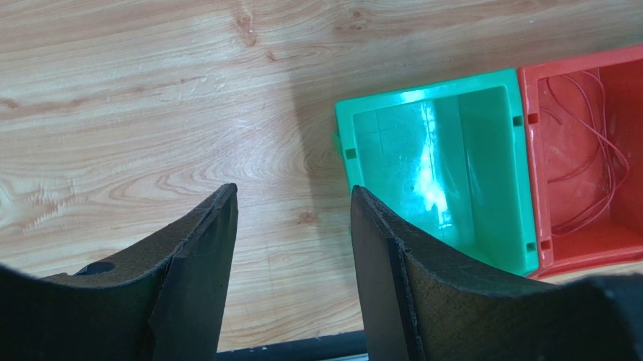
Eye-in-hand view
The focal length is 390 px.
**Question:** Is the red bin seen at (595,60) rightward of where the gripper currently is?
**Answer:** yes

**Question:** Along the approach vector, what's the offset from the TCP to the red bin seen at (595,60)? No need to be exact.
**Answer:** approximately 12 centimetres

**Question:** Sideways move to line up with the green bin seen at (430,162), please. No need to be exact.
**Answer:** right: 12 centimetres

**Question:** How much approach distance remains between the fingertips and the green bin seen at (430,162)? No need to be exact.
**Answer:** approximately 13 centimetres

